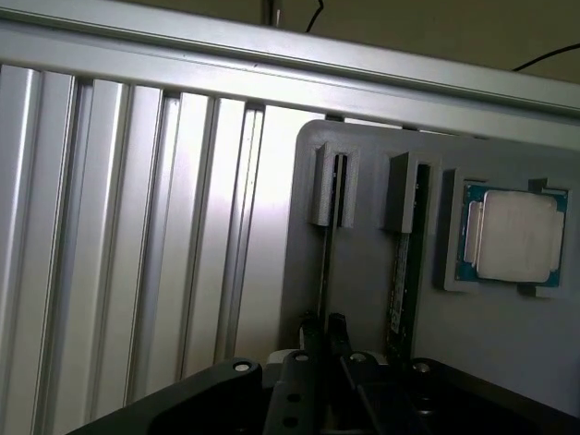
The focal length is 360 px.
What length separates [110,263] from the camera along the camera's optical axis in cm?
17.0

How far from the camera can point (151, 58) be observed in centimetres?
16.9

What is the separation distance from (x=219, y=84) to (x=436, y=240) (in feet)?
0.421

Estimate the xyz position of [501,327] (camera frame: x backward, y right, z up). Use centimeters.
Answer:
(-18.1, 10.7, -5.5)

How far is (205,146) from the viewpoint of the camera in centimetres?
17.4

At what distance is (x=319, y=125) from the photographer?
0.566ft

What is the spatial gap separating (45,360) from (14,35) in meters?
0.149

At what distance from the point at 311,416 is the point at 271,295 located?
0.326 feet

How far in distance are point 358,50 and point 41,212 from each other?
0.169 meters

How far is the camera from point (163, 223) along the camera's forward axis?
0.174 metres

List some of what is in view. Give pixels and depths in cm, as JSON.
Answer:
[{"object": "processor chip", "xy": [514, 236], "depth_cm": 16.7}, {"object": "grey holder", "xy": [540, 335], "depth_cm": 18.3}, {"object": "ram", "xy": [325, 262], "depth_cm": 16.4}]

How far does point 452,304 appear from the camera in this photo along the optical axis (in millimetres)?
178

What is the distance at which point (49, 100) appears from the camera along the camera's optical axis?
0.542 feet

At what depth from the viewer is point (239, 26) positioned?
17.3 cm

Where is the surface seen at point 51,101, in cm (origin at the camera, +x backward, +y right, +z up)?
(-16.5, -10.9, 5.3)
